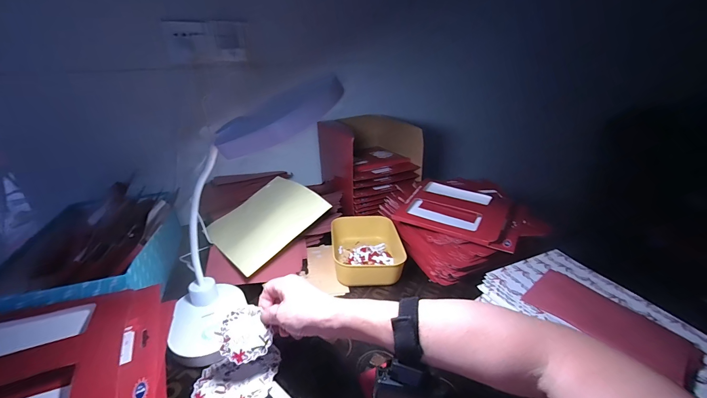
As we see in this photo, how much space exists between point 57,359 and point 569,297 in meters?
0.70

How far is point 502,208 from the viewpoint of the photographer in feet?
2.24

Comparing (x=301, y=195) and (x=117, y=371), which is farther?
(x=301, y=195)

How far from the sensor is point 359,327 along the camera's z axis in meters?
0.33

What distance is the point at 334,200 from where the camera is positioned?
2.656 feet

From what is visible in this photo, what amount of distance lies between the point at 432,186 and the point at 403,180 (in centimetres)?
10.7

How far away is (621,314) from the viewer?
46.3cm

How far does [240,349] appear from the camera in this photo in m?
0.40

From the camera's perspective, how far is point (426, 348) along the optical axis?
0.30m

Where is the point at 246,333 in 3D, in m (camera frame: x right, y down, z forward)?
(-0.139, 0.175, 0.403)

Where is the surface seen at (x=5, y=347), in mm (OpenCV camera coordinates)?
(-410, 174, 364)

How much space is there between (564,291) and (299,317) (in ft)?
1.42

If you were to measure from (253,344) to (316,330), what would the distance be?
10.8cm

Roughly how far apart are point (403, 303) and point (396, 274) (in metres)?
0.25

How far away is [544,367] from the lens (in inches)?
9.92

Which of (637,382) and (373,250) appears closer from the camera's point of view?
(637,382)

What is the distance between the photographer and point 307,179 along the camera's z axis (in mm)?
1041

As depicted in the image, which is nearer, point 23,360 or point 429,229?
point 23,360

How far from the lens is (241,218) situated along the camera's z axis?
26.40 inches

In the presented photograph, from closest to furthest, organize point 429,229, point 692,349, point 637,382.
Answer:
1. point 637,382
2. point 692,349
3. point 429,229

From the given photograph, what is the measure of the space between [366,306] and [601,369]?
8.06 inches

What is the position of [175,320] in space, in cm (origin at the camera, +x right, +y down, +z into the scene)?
(-28.1, 19.2, 48.8)

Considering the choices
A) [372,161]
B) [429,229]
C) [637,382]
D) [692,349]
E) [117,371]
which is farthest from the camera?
[372,161]
